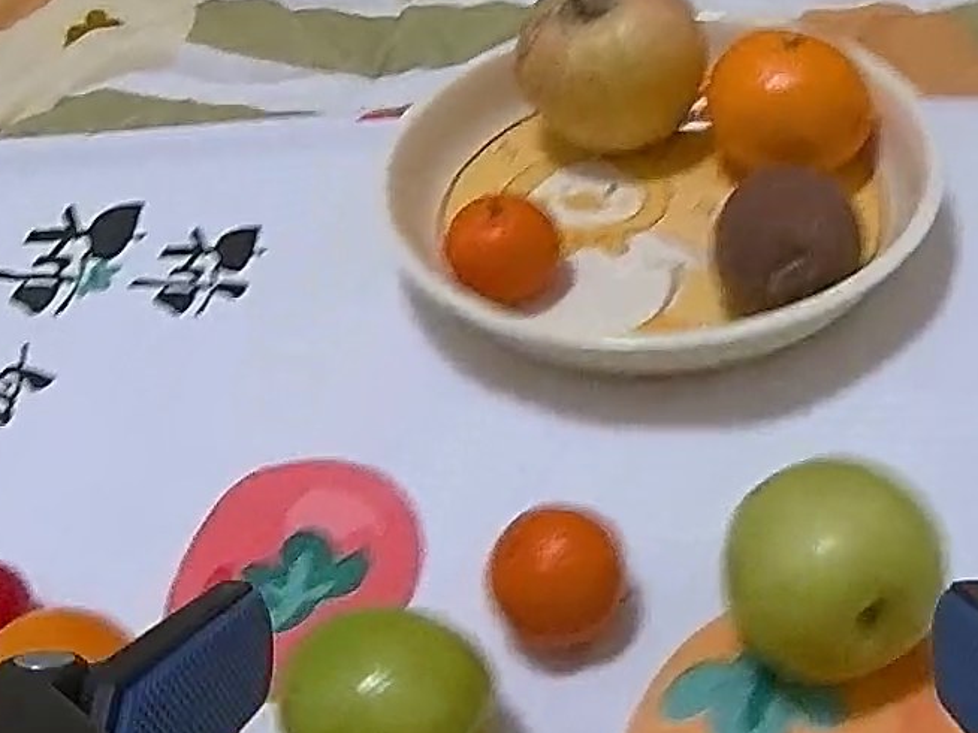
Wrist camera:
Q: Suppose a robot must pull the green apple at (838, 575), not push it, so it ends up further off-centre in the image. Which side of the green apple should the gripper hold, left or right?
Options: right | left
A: right
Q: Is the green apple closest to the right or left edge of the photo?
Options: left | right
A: right
